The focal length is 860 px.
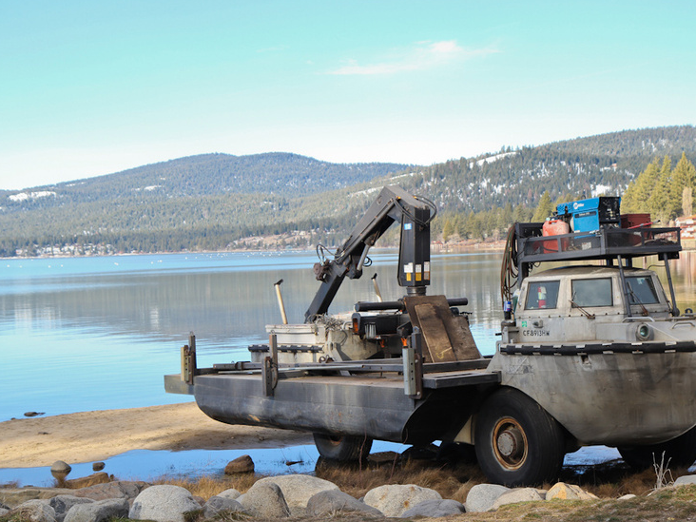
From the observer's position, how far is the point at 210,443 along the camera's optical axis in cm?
1747

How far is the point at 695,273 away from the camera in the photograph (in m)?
67.0

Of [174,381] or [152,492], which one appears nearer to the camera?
[152,492]

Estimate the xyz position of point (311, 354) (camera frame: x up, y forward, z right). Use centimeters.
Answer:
(-168, 1543, -66)

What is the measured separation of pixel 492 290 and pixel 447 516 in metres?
49.6

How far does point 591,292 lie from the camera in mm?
11005

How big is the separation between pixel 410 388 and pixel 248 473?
454 centimetres

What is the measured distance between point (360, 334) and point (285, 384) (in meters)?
1.85

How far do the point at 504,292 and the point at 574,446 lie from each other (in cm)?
287

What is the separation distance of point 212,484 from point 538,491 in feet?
17.9

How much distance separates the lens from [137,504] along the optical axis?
9145 mm

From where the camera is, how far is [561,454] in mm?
10741

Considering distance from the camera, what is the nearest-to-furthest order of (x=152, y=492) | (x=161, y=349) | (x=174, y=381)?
(x=152, y=492) → (x=174, y=381) → (x=161, y=349)

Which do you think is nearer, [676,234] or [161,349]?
[676,234]

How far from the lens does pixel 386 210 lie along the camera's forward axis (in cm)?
1523

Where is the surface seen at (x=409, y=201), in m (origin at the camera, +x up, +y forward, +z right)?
(1.03, 14.71, 1.05)

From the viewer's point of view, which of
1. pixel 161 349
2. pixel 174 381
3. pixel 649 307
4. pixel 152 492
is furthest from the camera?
pixel 161 349

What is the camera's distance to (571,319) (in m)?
10.9

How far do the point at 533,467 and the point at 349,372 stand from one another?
13.5 feet

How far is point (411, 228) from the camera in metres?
14.7

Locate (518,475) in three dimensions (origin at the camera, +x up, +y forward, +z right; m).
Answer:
(-2.73, 10.84, 2.16)

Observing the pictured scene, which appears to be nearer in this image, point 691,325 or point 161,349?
point 691,325

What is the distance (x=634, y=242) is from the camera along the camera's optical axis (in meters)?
11.1
